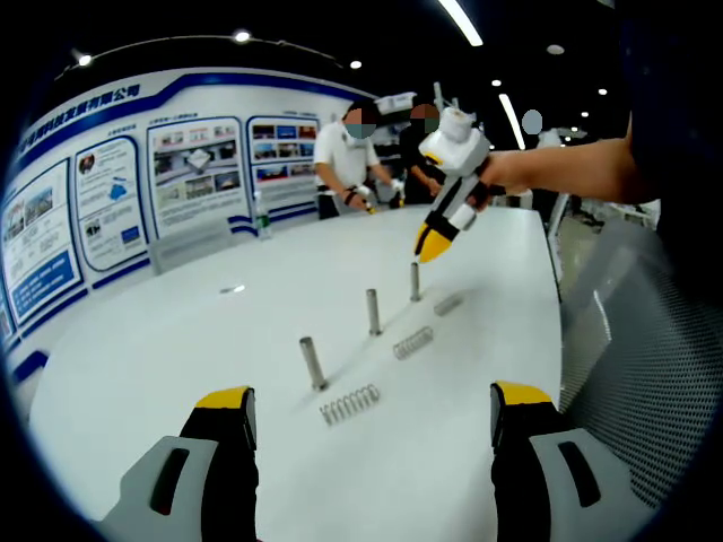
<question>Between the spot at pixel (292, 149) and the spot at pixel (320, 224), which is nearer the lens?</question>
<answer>the spot at pixel (320, 224)</answer>
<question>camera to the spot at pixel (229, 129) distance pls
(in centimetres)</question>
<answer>roughly 164.8 centimeters</answer>
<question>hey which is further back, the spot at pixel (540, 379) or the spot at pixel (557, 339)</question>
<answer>the spot at pixel (557, 339)</answer>
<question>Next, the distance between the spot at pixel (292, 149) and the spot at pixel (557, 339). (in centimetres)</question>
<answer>roughly 272.3 centimeters</answer>
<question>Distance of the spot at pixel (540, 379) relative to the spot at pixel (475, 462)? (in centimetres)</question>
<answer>roughly 11.2 centimeters</answer>
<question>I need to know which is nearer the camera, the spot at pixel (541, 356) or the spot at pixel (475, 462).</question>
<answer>the spot at pixel (475, 462)</answer>
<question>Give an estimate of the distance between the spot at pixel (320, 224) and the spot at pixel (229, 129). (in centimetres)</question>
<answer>roughly 157.4 centimeters</answer>
